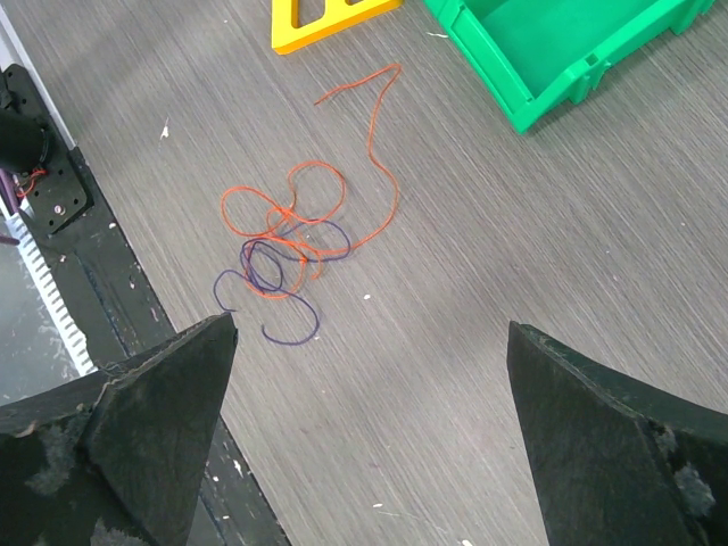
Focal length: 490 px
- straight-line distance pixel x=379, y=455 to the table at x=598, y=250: 10.1 inches
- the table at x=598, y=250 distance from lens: 15.4 inches
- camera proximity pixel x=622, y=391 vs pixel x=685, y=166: pixel x=622, y=391
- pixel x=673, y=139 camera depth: 14.8 inches
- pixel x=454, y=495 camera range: 16.5 inches
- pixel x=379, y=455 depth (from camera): 17.3 inches
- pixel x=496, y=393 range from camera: 16.2 inches
